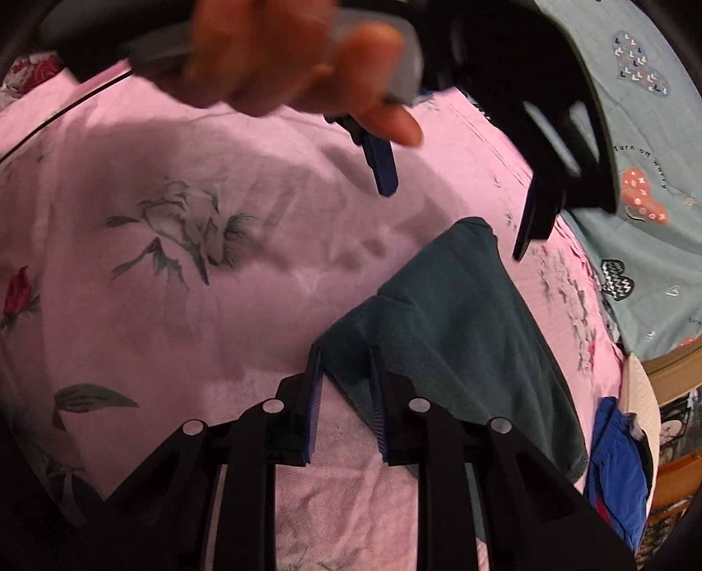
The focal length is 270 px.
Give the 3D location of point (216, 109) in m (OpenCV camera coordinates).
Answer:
(-0.108, -0.147, 0.168)

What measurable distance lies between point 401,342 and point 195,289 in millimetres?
105

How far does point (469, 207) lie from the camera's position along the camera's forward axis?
0.274 meters

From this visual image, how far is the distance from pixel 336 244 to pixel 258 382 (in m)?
0.093

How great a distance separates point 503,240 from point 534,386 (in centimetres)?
19.1

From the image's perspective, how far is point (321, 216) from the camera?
169 mm

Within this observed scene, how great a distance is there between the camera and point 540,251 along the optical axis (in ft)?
1.109

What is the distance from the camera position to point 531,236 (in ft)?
0.357

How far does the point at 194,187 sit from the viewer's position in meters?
0.134

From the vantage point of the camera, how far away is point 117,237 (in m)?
0.101

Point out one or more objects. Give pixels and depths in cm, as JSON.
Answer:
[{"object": "folded dark green pants", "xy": [461, 334], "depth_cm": 14.9}]

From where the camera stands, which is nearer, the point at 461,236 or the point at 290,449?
the point at 290,449

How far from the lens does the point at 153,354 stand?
92 mm

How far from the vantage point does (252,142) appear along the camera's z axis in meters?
0.170

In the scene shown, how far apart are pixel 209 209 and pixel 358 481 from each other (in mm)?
165

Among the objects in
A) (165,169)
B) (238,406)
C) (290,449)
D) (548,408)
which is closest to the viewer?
(290,449)

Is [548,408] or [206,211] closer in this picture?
[206,211]

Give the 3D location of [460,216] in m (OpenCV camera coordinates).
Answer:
(0.117, -0.073, 0.255)
